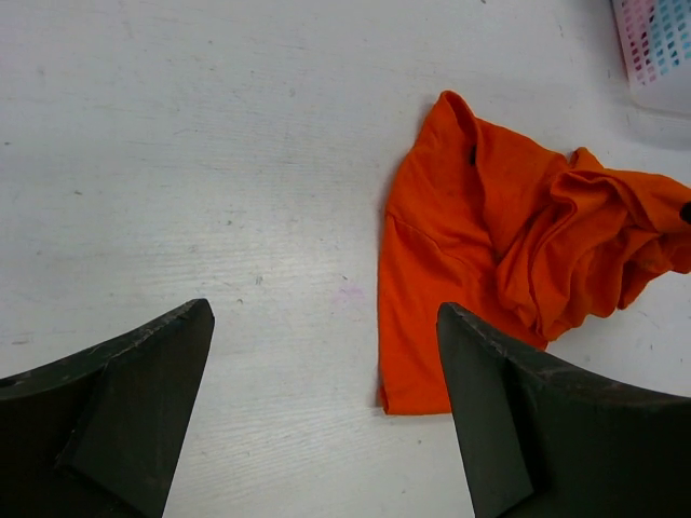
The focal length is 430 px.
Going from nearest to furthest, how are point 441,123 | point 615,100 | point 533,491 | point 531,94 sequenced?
point 533,491
point 441,123
point 531,94
point 615,100

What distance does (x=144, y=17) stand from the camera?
0.969 ft

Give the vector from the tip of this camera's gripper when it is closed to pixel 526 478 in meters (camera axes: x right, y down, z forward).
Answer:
(0.041, 0.024, -0.070)

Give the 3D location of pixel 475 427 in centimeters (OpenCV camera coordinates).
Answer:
(3.6, 4.2, 10.8)

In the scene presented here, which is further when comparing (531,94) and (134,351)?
(531,94)

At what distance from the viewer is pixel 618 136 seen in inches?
19.05

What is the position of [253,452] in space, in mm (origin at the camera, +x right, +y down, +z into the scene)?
(-56, 125, 278)

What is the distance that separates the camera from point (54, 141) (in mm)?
262

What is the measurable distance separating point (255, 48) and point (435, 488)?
368 mm

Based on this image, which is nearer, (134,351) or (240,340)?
(134,351)

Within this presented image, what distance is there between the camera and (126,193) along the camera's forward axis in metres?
0.274

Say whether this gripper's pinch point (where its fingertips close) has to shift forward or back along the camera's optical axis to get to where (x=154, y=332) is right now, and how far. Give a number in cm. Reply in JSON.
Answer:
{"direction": "back", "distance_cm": 3.9}

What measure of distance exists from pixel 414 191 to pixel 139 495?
11.53 inches

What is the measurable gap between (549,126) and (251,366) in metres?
0.384

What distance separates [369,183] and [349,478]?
0.223 metres

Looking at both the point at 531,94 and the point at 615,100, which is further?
the point at 615,100

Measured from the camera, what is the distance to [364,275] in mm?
331

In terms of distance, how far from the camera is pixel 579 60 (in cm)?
47.8

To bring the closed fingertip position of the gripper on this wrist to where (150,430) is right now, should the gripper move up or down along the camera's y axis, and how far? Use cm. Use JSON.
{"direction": "down", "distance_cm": 2.5}

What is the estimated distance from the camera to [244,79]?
317mm

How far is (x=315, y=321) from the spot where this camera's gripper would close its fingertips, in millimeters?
162

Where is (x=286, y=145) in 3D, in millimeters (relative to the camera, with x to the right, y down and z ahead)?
(-39, -90, 323)

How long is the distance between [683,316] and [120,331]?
571mm

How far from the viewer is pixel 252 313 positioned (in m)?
0.293

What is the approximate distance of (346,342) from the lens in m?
0.316

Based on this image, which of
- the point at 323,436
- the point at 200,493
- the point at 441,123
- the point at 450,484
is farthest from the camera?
the point at 441,123

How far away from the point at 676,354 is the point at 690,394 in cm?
4.5
